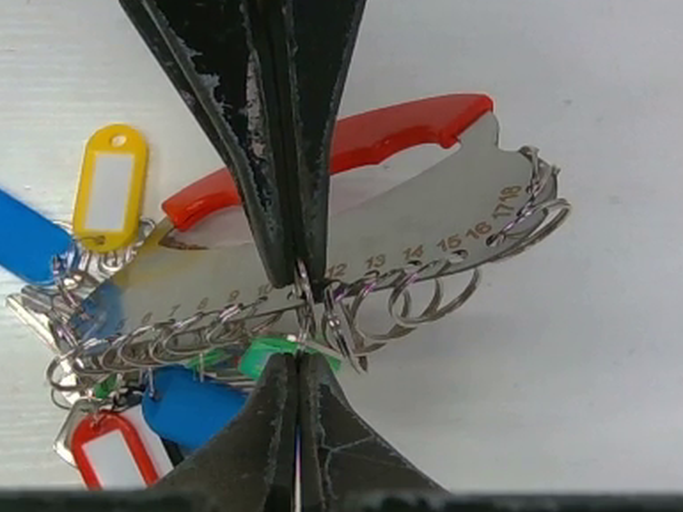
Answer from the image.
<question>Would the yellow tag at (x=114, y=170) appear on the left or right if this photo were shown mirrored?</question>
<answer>right</answer>
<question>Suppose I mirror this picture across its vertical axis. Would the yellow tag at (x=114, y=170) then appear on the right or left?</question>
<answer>right</answer>
